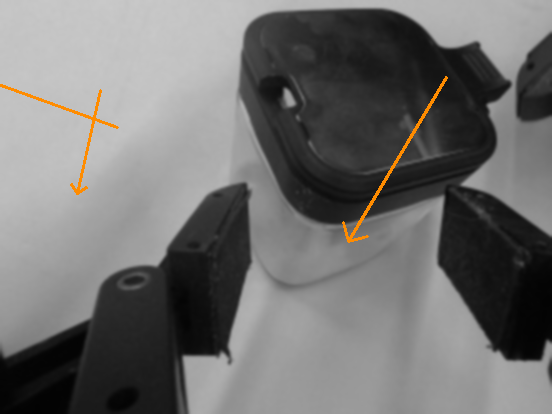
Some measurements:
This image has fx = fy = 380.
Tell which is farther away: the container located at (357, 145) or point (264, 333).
point (264, 333)
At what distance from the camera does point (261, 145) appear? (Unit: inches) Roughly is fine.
5
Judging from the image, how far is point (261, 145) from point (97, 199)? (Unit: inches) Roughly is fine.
4
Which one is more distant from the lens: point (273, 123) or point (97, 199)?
point (97, 199)
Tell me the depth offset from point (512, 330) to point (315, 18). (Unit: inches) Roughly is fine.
2
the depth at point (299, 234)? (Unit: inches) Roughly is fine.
5
